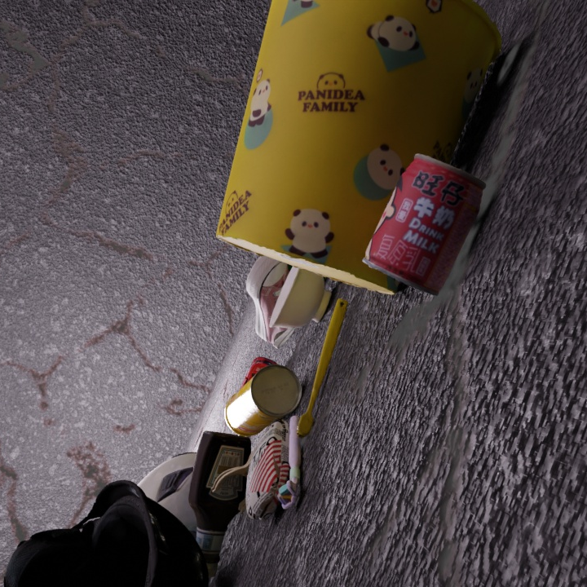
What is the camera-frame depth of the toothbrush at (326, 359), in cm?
88.3
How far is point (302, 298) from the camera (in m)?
1.067
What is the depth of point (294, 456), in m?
0.815
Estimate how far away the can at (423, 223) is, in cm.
57.9
